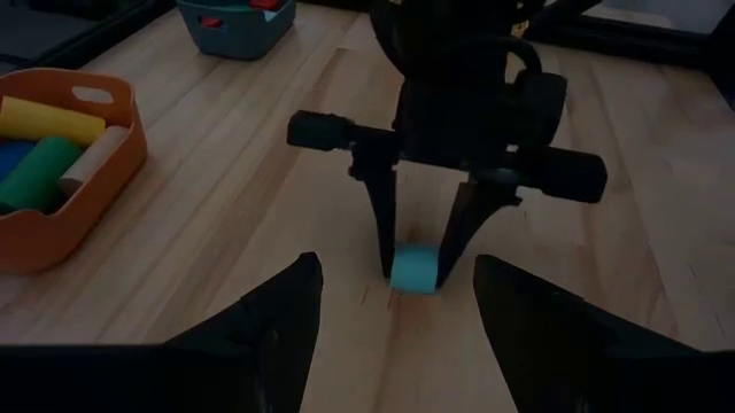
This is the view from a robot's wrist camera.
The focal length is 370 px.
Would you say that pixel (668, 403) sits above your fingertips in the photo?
No
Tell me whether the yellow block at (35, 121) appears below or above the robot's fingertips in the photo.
Above
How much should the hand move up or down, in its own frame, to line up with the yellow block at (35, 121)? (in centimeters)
Up 2.5 centimeters
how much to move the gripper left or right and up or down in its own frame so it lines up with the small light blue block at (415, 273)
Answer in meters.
Right 0.018 meters, down 0.065 meters
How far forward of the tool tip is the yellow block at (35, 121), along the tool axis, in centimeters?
18.0 centimeters
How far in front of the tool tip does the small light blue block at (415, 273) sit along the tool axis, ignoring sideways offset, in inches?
4.6 inches
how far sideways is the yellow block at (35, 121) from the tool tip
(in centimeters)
Left 25.7 centimeters
